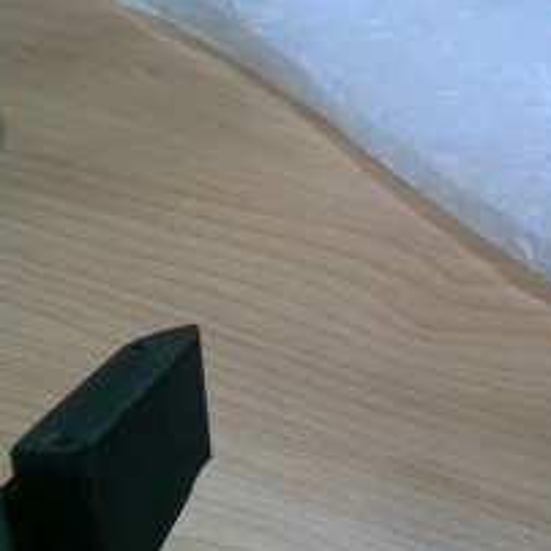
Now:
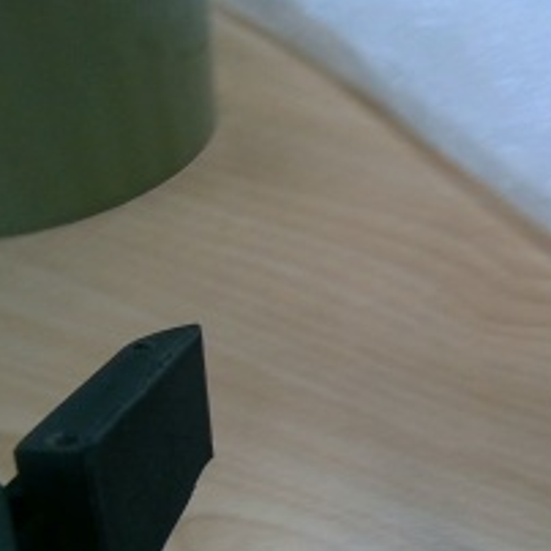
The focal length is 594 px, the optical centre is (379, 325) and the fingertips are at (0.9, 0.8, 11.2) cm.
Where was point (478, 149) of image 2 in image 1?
[420, 159]
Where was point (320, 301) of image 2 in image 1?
[259, 317]
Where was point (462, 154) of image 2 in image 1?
[404, 165]
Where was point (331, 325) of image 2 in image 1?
[269, 340]
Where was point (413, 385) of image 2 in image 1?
[348, 396]
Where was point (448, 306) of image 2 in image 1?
[385, 316]
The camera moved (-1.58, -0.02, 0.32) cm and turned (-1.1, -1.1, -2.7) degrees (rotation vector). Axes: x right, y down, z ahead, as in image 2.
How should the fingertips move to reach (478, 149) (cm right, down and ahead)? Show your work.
In image 1: (420, 159)
Lens distortion: small
With the camera's turn undone = (420, 159) rotated by (1.1, 1.1, 2.7) degrees = (440, 149)
Disparity in x = 440 − 478 = -38 px
Pixels from centre = 440 − 379 = 61 px
Depth = (focal length × move right − pixels from centre × move ahead) ÷ disparity = (594 × (-1.58) − 61 × 0.32) ÷ (-38) = (-938.52 − 19.52) ÷ (-38) = -958.04 ÷ (-38) = 25.2 cm
Right of the camera = (x − centre x) × depth ÷ focal length = (478 − 379) × 25.2 ÷ 594 = 4.2 cm
Down from the camera = (y − centre y) × depth ÷ focal length = (149 − 325) × 25.2 ÷ 594 = -7.5 cm
Offset = (right, down, depth) − fingertips = (4.2, -7.5, 25.2) − (0.9, 0.8, 11.2) = (3.3, -8.3, 14.0) cm
Between the fingers? no
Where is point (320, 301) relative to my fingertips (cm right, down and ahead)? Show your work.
In image 1: (259, 317)
Lens distortion: small
With the camera's turn undone = (259, 317) rotated by (1.1, 1.1, 2.7) degrees = (272, 300)
Disparity in x = 272 − 320 = -48 px
Pixels from centre = 272 − 379 = -107 px
Depth = (focal length × move right − pixels from centre × move ahead) ÷ disparity = (594 × (-1.58) − (-107) × 0.32) ÷ (-48) = (-938.52 − (-34.24)) ÷ (-48) = -904.28 ÷ (-48) = 18.8 cm
Right of the camera = (x − centre x) × depth ÷ focal length = (320 − 379) × 18.8 ÷ 594 = -1.9 cm
Down from the camera = (y − centre y) × depth ÷ focal length = (301 − 325) × 18.8 ÷ 594 = -0.8 cm
Offset = (right, down, depth) − fingertips = (-1.9, -0.8, 18.8) − (0.9, 0.8, 11.2) = (-2.8, -1.6, 7.6) cm
Between the fingers? no
